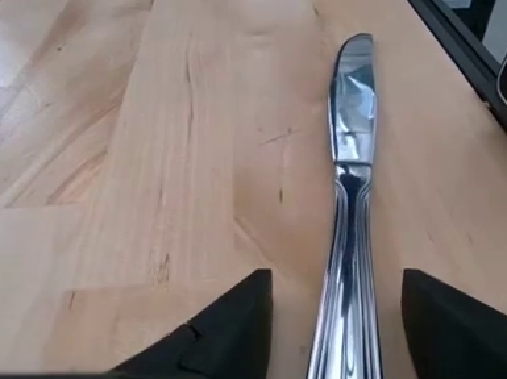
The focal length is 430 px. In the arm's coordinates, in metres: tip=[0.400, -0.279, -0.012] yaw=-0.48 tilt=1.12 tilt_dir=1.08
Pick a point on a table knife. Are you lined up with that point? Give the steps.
Table knife: pixel (345, 241)
Going straight down, the gripper lands at: (339, 292)
Gap right in the image: about 0.001 m
Gap up in the image: about 0.003 m
Image right, in the arm's axes = (cos(yaw), sin(yaw)) = (cos(-0.48), sin(-0.48)) = (0.887, -0.462)
Image up, in the arm's axes = (-sin(yaw), cos(yaw)) = (0.462, 0.887)
Move = gap right * image right + gap up * image up = 0.001 * (0.887, -0.462) + 0.003 * (0.462, 0.887) = (0.002, 0.002) m
Target = tip + move = (0.400, -0.279) + (0.002, 0.002) = (0.402, -0.277) m
Distance to move = sqrt(0.002^2 + 0.002^2) = 0.003 m
Lined up (within 0.02 m)? 0.003 < 0.02, so yes
